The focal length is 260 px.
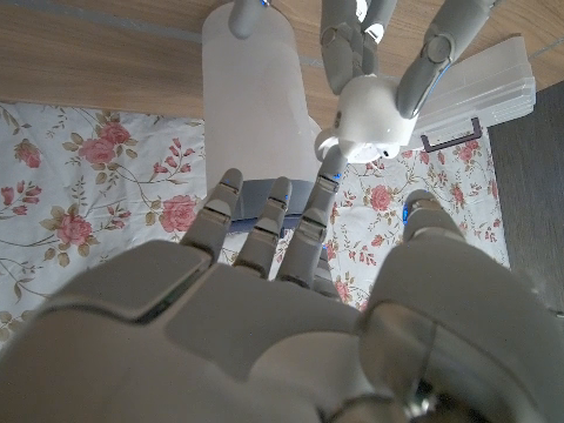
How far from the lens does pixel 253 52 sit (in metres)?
0.343

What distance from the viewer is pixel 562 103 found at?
138.6cm

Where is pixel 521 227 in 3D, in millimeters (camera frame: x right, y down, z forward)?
(1618, 98, 1573)

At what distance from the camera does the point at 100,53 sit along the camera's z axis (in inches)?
17.19

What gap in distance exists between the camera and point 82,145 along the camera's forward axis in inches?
23.98

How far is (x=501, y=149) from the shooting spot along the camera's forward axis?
1.660 meters

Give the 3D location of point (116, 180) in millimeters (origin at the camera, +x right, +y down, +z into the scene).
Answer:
(-353, -61, 621)

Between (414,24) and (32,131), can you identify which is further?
(32,131)

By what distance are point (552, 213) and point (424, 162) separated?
1284mm

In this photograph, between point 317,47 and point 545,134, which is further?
point 545,134

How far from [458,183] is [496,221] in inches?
8.82

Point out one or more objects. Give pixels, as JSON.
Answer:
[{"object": "case", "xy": [374, 112]}]

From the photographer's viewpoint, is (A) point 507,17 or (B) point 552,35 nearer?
(A) point 507,17

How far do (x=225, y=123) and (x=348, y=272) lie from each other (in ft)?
1.897

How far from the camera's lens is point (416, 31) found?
0.413 metres

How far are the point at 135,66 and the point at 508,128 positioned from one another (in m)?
2.140

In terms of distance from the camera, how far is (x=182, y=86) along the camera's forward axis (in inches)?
20.93

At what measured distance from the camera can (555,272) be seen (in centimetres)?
142.5
